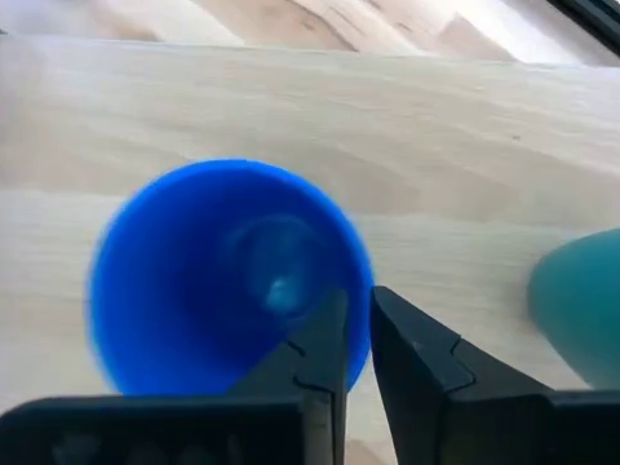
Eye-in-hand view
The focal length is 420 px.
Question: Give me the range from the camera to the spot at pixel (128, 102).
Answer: The depth is 0.218 m.

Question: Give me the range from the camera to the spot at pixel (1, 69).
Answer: The depth is 0.221 m.

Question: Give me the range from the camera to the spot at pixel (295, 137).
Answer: The depth is 0.211 m.

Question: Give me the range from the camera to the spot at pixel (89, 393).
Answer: The depth is 0.222 m.

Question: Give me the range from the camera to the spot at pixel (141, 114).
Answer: The depth is 0.218 m.

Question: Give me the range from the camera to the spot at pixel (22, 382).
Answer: The depth is 0.225 m.

